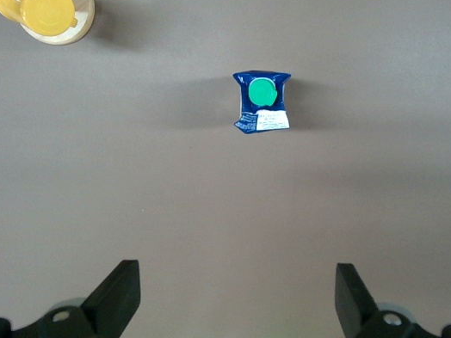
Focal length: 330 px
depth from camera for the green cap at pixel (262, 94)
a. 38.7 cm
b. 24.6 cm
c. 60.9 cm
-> a
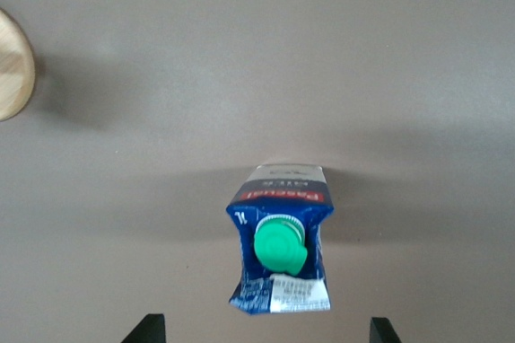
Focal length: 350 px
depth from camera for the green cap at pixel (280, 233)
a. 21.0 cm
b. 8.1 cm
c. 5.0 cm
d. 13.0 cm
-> a
